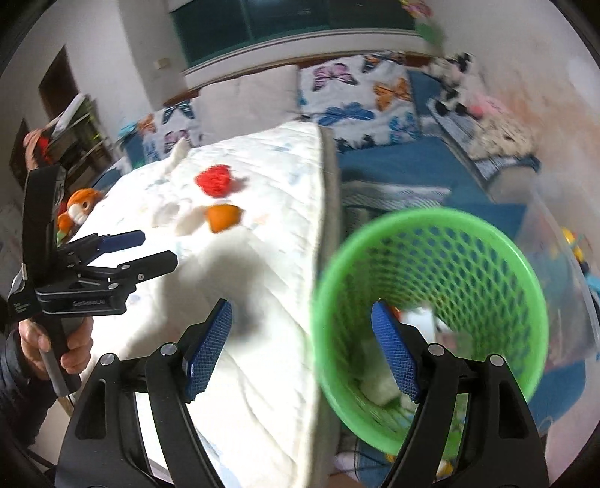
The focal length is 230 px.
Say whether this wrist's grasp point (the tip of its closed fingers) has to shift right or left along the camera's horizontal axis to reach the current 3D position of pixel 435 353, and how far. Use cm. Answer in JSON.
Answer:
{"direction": "right", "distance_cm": 4.8}

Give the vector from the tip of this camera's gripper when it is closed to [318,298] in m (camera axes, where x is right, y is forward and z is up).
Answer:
(0.014, 0.078, -0.015)

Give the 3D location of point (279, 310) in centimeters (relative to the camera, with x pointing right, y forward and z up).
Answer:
(-2.1, 21.3, -6.5)

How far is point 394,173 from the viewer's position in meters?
0.832

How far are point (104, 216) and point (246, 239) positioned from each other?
53.4 cm

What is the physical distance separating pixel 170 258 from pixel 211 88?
127.2cm

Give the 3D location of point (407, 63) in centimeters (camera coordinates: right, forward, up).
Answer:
(55.2, 84.5, 93.7)

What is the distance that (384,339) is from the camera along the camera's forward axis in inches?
3.73

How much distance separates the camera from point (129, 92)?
109.4cm

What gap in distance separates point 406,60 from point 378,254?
1.177m

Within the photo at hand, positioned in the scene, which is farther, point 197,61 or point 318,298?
point 197,61

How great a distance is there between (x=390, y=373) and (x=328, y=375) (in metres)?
0.151

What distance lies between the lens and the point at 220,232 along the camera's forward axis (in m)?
0.307

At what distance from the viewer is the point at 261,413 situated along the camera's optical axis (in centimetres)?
15.0

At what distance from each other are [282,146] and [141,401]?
491 millimetres

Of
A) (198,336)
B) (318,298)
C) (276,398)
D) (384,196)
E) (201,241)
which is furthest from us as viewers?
(384,196)

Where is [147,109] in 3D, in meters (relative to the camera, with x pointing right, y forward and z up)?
(-1.155, 1.230, 0.993)

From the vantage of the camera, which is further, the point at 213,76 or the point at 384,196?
the point at 213,76

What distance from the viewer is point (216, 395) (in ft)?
0.542

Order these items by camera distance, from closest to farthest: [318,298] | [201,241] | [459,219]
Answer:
1. [318,298]
2. [459,219]
3. [201,241]

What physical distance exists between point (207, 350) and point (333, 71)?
1.158 m

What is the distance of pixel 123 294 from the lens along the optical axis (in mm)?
111

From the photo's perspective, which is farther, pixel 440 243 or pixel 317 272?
pixel 440 243

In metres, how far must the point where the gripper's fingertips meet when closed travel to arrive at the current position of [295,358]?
0.080

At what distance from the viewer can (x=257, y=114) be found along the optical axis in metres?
1.007

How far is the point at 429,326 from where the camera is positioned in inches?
11.95

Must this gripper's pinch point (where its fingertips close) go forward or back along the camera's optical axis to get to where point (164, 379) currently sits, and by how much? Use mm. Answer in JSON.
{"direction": "back", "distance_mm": 74}
